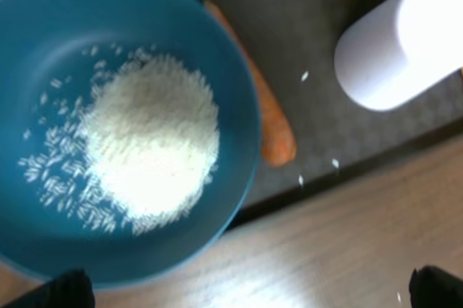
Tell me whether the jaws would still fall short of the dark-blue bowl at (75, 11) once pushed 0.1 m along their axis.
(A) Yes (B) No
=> (A) Yes
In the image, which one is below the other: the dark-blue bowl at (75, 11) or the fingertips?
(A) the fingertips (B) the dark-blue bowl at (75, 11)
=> (A) the fingertips
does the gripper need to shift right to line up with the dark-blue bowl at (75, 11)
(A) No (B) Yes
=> (A) No
